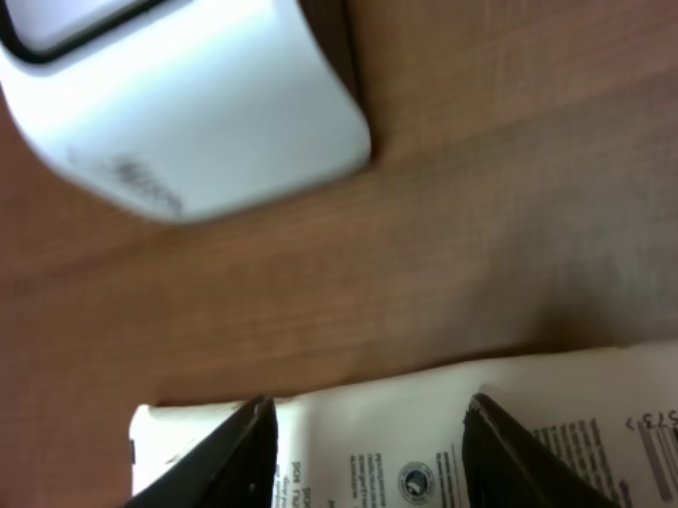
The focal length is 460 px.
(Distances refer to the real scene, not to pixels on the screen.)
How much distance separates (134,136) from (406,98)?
0.081 m

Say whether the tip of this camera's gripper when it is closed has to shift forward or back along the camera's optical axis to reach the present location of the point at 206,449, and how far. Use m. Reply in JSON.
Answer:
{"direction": "back", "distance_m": 0.024}

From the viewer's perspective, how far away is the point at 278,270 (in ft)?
0.504

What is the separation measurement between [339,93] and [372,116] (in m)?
0.022

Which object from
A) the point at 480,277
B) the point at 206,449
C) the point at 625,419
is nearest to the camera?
the point at 206,449

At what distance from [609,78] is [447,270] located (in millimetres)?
68

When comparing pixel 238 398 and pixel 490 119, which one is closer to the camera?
pixel 490 119

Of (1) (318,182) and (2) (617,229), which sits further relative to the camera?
(1) (318,182)

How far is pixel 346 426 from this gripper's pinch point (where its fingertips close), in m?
0.036

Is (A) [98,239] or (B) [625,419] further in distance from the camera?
(A) [98,239]

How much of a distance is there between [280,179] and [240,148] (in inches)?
0.71

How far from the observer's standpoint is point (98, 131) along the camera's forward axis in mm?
130

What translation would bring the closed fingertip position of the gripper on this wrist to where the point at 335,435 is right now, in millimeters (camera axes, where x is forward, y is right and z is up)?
(34, -7, -16)

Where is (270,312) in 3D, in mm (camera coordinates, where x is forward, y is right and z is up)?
(152, -22, -19)

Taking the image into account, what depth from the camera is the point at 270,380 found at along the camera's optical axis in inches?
5.83

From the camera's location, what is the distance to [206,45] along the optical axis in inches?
4.27

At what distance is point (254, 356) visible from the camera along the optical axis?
0.152 metres

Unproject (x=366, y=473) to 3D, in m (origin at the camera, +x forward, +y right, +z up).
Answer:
(0.122, 0.007, -0.059)

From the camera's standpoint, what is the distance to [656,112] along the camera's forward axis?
112 mm

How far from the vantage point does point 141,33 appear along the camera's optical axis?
107mm

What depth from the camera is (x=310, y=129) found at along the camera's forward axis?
13.6 cm

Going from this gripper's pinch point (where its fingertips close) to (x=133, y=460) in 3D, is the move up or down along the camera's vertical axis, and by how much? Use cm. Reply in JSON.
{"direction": "down", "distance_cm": 3.7}

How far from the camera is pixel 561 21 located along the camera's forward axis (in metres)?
0.126

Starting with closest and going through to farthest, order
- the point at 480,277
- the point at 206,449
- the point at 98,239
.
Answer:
the point at 206,449 < the point at 480,277 < the point at 98,239

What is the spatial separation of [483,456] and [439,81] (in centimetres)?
10.8

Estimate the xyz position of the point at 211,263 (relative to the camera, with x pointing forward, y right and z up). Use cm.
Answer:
(16.7, -4.5, -0.3)

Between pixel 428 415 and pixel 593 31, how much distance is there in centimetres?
11.5
